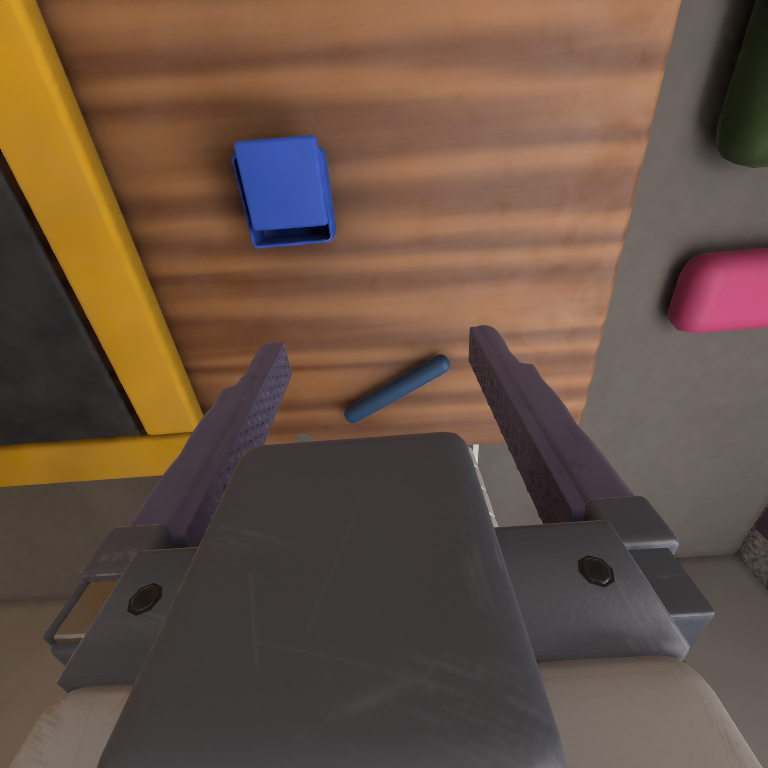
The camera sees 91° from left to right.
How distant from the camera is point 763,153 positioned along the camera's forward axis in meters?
0.78

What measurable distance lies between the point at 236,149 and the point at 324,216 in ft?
0.22

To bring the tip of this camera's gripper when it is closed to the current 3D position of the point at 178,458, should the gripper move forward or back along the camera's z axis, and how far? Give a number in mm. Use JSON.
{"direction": "back", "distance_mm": 67}

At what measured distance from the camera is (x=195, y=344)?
0.35m

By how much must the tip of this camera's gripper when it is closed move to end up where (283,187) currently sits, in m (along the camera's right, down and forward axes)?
(-0.065, -0.117, 0.083)

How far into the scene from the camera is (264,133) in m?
0.27

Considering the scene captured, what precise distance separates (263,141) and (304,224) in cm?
5.3

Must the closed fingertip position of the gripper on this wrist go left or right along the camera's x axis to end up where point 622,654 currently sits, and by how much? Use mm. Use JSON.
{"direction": "right", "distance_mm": 32}

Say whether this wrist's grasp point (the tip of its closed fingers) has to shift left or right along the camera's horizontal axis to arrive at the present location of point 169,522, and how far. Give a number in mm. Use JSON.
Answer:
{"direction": "left", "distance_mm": 44}

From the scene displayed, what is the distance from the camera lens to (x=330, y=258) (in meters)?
0.31

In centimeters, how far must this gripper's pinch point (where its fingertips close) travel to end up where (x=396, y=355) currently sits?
19.1

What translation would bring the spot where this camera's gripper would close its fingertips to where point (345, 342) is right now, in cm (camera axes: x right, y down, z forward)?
(-3.3, -2.4, 18.2)

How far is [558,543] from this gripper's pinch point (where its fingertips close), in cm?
12.0

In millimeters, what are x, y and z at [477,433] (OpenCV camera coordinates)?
(102, 54, 409)

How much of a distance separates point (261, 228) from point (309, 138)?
0.217ft

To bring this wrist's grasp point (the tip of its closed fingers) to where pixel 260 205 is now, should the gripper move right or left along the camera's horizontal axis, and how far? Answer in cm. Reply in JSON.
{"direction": "left", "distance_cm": 8.2}

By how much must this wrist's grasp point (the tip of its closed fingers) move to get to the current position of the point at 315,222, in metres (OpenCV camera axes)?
(-0.046, -0.099, 0.095)

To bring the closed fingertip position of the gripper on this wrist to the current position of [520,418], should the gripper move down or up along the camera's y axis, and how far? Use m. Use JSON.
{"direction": "down", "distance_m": 0.024}

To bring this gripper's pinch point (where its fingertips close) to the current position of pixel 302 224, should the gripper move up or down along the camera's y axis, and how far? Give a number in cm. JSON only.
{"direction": "up", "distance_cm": 9.8}

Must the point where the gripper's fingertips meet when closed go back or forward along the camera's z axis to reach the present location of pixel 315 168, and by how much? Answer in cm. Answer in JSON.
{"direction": "forward", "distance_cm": 7.8}
